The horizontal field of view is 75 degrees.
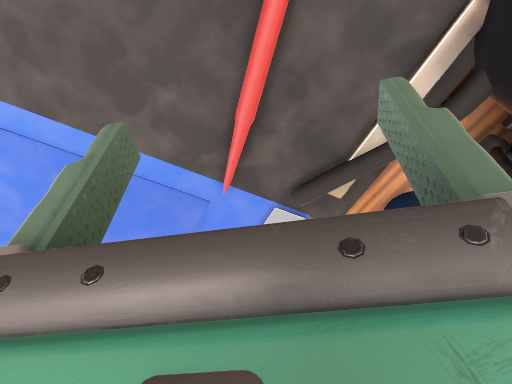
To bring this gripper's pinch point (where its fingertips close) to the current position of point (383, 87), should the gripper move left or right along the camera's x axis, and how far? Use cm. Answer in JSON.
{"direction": "right", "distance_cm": 5.3}

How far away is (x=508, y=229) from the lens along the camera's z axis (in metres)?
0.057

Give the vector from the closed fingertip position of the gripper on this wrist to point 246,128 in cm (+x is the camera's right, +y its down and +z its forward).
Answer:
(-0.7, -3.4, 19.4)

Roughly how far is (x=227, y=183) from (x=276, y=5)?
0.193 meters

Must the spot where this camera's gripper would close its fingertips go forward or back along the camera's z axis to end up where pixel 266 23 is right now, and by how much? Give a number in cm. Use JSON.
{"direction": "forward", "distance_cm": 13.0}

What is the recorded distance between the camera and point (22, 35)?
0.306 meters

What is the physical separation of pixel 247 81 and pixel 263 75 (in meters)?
0.016

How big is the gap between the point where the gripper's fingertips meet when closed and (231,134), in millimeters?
222

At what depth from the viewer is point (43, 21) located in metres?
0.299

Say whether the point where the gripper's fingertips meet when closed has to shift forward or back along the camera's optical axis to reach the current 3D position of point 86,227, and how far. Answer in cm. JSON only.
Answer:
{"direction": "back", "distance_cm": 3.5}

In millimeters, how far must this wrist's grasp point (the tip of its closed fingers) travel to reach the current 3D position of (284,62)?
194

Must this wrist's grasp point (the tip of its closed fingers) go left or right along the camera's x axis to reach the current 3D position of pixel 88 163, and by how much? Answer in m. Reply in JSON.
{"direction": "left", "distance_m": 0.060}

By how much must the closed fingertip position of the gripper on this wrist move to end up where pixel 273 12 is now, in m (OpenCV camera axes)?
(0.017, -0.116, 0.124)

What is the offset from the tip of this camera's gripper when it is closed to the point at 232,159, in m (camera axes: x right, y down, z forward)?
(-0.023, -0.005, 0.220)

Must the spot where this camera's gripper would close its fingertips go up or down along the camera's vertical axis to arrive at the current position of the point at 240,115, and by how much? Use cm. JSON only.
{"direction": "up", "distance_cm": 4.5}

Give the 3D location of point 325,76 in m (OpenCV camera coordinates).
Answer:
(0.068, -0.113, 0.326)

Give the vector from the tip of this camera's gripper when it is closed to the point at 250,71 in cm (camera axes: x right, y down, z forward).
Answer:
(-0.2, -7.9, 15.7)

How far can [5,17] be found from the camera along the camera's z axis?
29.7cm

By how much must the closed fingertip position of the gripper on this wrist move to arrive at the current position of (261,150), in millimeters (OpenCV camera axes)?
(9, -16, 230)
